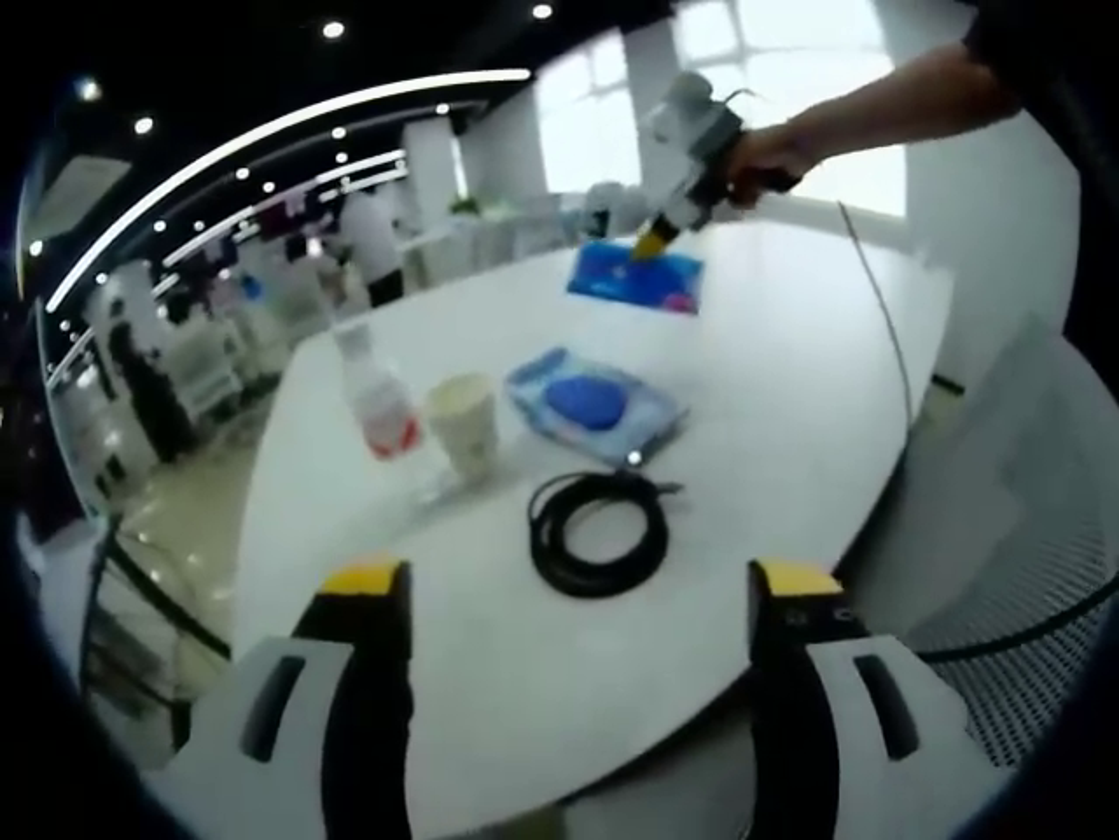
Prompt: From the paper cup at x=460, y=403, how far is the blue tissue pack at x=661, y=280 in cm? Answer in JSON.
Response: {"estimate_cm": 22.3}

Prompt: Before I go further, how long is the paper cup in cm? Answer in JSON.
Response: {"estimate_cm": 9.9}

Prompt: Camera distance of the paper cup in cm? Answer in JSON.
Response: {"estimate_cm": 30.7}

